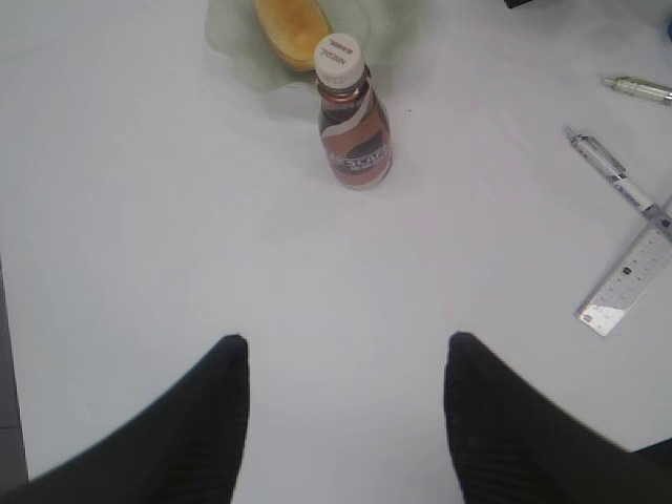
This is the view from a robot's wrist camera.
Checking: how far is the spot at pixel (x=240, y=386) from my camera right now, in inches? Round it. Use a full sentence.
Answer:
Seen from the camera, the spot at pixel (x=240, y=386) lies at a depth of 4 inches.
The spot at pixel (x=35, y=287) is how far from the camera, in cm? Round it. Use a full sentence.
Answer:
In camera coordinates, the spot at pixel (x=35, y=287) has a depth of 50 centimetres.
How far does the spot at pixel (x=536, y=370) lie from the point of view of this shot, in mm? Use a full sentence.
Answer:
From where the picture was taken, the spot at pixel (x=536, y=370) is about 413 millimetres away.
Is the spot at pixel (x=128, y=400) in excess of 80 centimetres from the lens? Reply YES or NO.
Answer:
NO
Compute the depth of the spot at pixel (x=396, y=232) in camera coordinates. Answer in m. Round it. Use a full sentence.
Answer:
Along the camera's viewing axis, the spot at pixel (x=396, y=232) is 0.46 metres out.
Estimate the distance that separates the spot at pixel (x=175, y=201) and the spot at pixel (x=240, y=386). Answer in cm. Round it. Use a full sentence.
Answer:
The direct distance between the spot at pixel (x=175, y=201) and the spot at pixel (x=240, y=386) works out to 42 centimetres.
